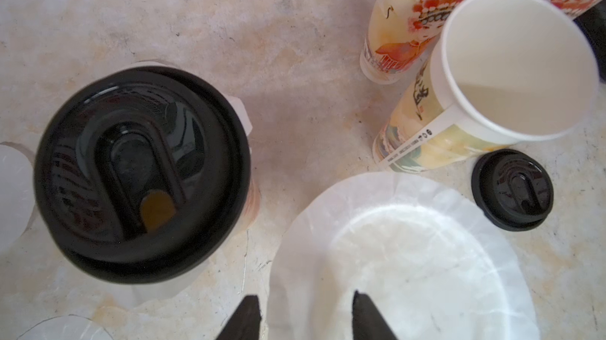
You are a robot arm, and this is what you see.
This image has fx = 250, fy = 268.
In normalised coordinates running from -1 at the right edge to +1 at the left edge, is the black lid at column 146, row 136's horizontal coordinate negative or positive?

positive

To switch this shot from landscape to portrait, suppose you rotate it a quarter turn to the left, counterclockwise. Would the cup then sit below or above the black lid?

above

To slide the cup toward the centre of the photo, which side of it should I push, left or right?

right

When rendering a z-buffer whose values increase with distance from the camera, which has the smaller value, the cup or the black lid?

the black lid

